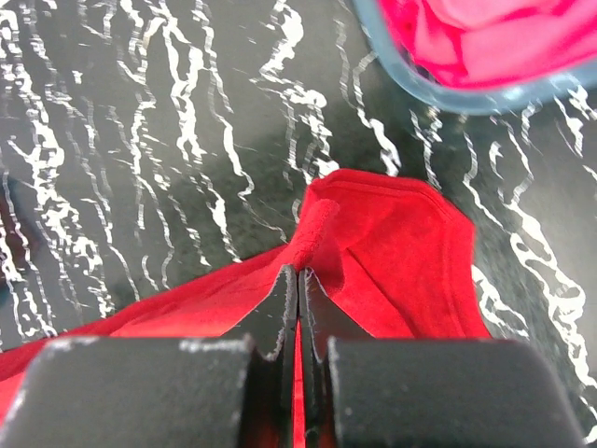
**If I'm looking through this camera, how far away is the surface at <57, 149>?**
43.8cm

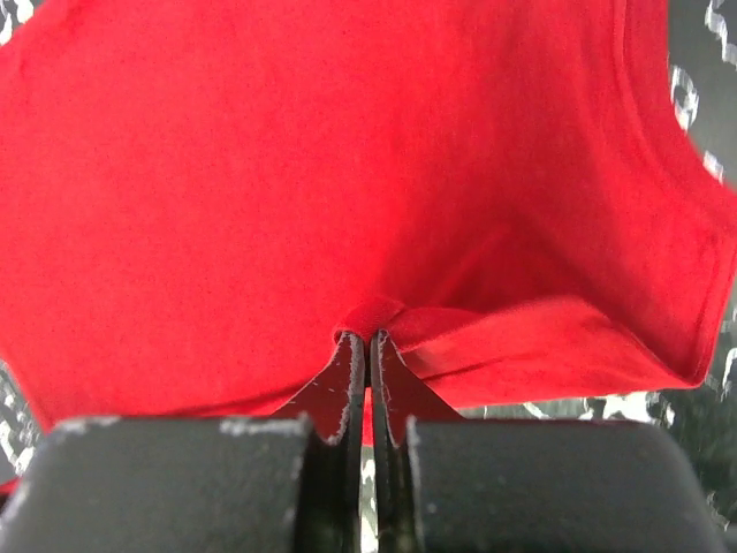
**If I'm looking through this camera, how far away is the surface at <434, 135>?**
28.0cm

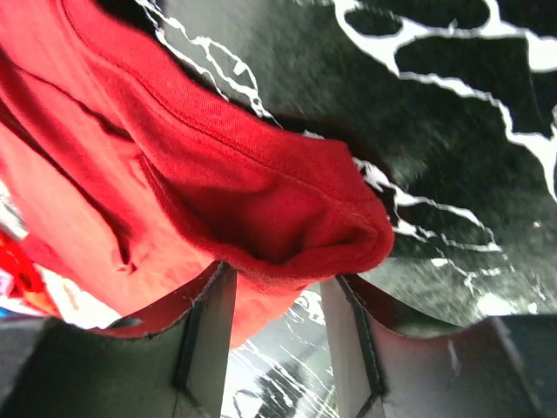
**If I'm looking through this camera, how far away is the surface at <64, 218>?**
32.9cm

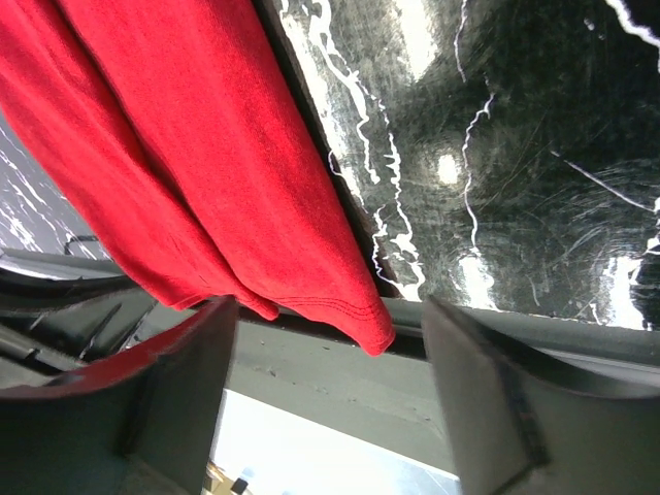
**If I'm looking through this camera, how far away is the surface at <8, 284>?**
29.2cm

